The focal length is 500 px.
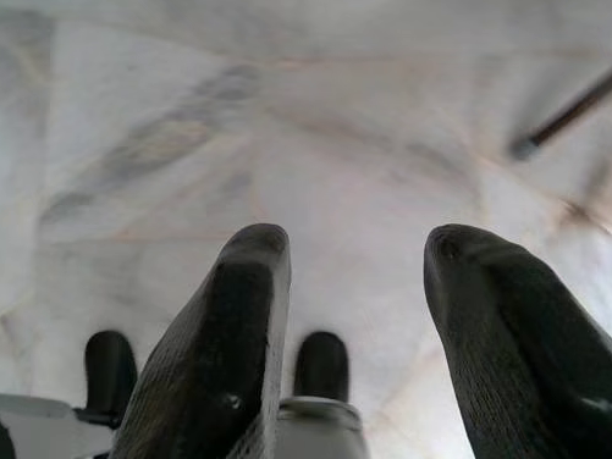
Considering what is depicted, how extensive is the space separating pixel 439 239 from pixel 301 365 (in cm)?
58.7

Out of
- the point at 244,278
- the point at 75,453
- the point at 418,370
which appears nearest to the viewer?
the point at 244,278

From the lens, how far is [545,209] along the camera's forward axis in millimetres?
683

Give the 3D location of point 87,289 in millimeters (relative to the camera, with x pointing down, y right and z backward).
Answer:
(86, -314, -693)

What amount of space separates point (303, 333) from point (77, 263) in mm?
340

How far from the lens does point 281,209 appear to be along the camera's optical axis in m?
0.701

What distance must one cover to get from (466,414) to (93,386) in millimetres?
657

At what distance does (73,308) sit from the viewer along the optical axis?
0.691m

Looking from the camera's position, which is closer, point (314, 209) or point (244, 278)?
point (244, 278)

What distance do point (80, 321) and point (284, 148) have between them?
382 millimetres

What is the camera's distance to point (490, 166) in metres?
0.694

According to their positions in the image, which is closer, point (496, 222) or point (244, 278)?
point (244, 278)

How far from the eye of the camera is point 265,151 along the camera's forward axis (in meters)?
0.715

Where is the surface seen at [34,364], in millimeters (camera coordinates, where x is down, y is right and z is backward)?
(192, -386, -682)

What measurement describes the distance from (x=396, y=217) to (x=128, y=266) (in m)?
0.382

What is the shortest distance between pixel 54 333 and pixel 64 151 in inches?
10.83

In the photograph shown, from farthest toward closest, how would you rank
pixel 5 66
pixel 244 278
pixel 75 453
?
1. pixel 5 66
2. pixel 75 453
3. pixel 244 278

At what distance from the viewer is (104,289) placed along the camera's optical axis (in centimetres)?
69.1

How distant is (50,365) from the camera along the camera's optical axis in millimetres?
680

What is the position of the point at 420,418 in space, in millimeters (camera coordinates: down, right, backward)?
(246, 148, -648)

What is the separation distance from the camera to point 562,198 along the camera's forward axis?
0.684 meters

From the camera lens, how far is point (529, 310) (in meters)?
0.065

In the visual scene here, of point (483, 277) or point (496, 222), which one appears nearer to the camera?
point (483, 277)
